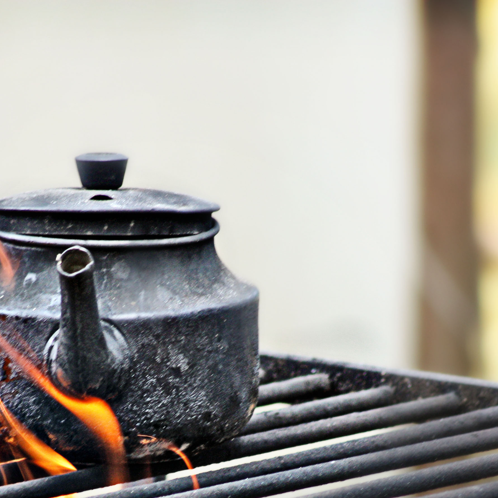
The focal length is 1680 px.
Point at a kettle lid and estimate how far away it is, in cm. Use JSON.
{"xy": [101, 207], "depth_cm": 92.8}
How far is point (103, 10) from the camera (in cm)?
142.1
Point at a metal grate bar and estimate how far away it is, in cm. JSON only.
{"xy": [285, 484], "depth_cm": 91.8}
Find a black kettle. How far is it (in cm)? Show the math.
Position in the image: (118, 313)
Edge pixels: (13, 196), (228, 437)
Apparent size = √((228 − 13)² + (437 − 196)²) = 323 px
Real size ≈ 18.0 cm
Distance = focal length × real size / apparent size = 1680 × 18.0 / 323 = 93.6 cm
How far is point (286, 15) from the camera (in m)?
1.442
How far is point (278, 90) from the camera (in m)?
1.458
